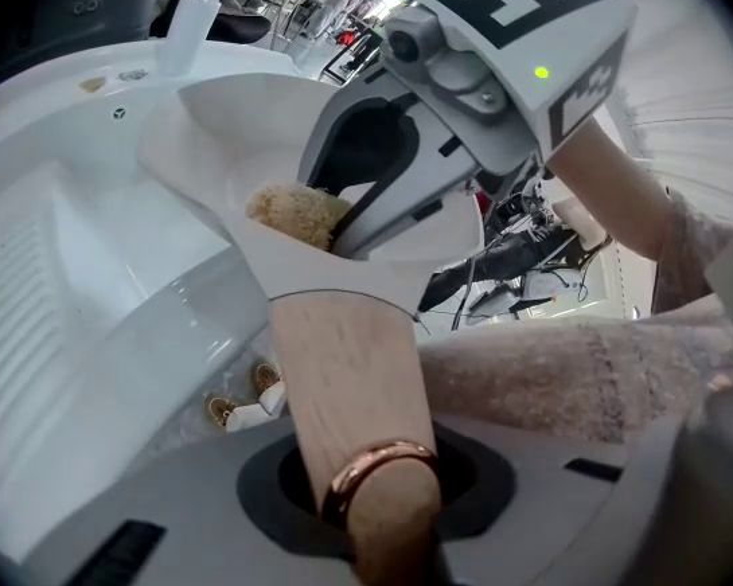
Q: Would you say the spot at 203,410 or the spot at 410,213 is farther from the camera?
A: spot at 203,410
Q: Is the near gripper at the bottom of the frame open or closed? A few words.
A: Closed around the handle
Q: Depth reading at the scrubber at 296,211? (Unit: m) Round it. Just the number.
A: 0.09
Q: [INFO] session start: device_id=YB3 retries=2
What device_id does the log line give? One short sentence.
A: The device_id is YB3.
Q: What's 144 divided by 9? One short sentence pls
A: 144 divided by 9 is 16.
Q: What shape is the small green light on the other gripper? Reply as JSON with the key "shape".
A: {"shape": "round"}
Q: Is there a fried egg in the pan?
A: No, there's no fried egg in the pan.
